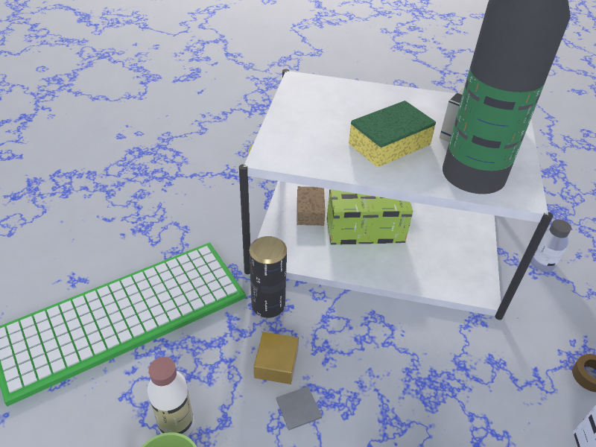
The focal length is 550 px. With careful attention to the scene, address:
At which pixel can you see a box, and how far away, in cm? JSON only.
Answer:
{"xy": [311, 205], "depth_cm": 97.0}

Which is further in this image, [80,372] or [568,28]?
[568,28]

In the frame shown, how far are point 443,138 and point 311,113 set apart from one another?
0.204 meters

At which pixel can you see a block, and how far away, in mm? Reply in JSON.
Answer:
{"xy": [276, 357], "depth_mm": 765}

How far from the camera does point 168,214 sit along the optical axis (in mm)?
1007

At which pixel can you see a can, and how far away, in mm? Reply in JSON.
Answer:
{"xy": [268, 276], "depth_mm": 777}

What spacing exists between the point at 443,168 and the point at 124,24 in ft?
3.774

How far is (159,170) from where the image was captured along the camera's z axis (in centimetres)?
109.7

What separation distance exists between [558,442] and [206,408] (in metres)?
0.467

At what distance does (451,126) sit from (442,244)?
0.776ft

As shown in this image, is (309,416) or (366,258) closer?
(309,416)

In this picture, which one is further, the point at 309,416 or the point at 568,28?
the point at 568,28

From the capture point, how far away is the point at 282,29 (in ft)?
5.117

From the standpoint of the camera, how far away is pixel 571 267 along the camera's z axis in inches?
37.33

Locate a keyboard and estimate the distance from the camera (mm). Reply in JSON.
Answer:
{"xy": [112, 320], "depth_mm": 818}

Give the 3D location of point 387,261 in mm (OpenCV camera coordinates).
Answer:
(149, 64, 923)

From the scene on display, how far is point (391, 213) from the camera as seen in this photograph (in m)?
0.902

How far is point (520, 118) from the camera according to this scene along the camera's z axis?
2.157 ft

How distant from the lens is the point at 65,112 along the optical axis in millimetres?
1230

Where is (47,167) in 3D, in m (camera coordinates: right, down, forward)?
(-0.496, -0.111, 1.092)

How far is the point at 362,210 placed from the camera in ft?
2.947
